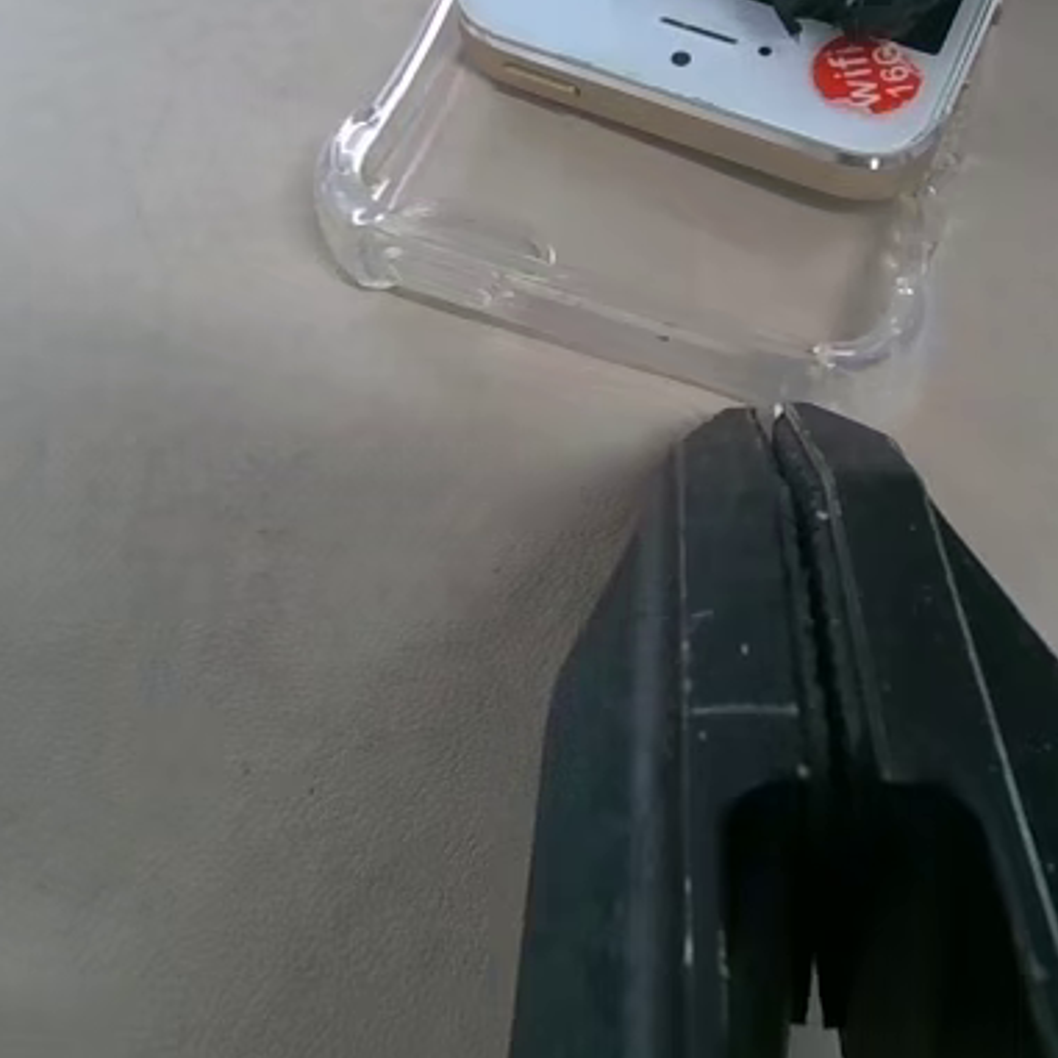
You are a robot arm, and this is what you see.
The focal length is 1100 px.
The estimated distance from the little red sticker at (865, 76) to the case at (481, 201) is 40 millimeters.
Edge to edge, the little red sticker spans 11 millimeters.
The depth at the case is 109 millimeters.
